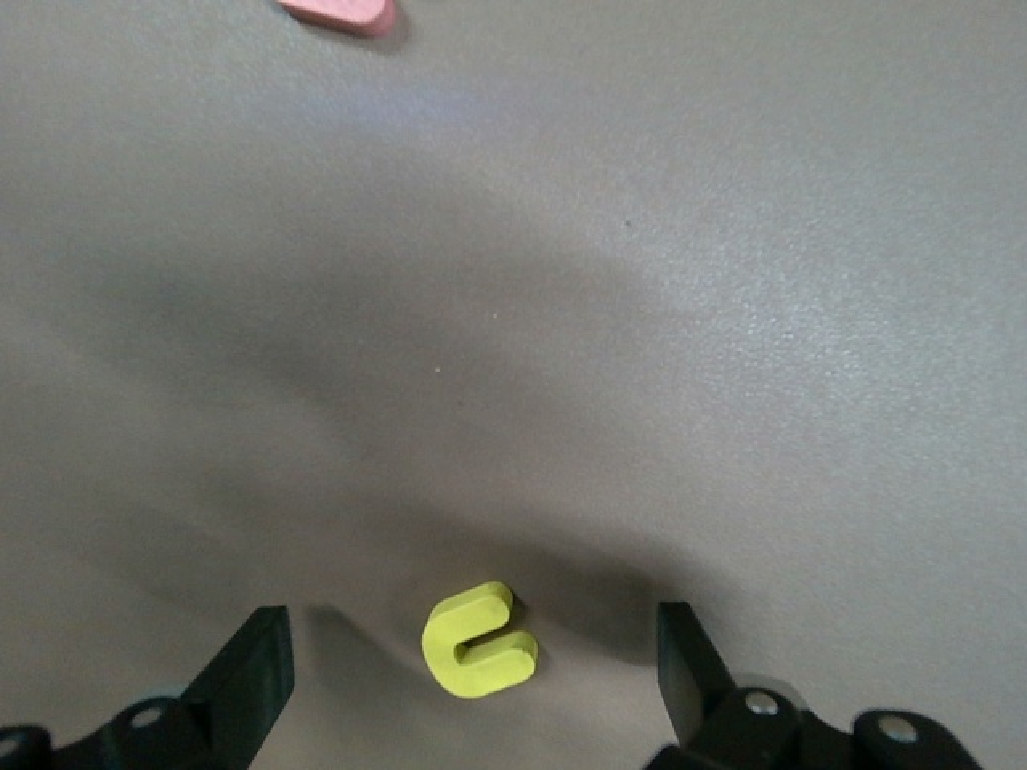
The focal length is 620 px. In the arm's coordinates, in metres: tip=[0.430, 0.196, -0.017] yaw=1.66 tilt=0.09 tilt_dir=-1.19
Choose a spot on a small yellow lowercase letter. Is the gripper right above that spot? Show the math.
Small yellow lowercase letter: pixel (443, 644)
Spot straight below the gripper: (476, 613)
Error right in the picture ≈ -0.005 m
Error up in the picture ≈ 0.002 m
Picture right, in the arm's axes = (cos(yaw), sin(yaw)) = (cos(1.66), sin(1.66)) = (-0.089, 0.996)
Picture up, in the arm's axes = (-sin(yaw), cos(yaw)) = (-0.996, -0.089)
Move = error right × picture right + error up × picture up = -0.005 × (-0.089, 0.996) + 0.002 × (-0.996, -0.089) = (-0.002, -0.005) m
New position = tip + move = (0.430, 0.196) + (-0.002, -0.005) = (0.428, 0.191) m
Distance to move = √((-0.002)² + (-0.005)²) = 0.005 m
Lined up (within 0.02 m)? 0.005 < 0.02, so yes
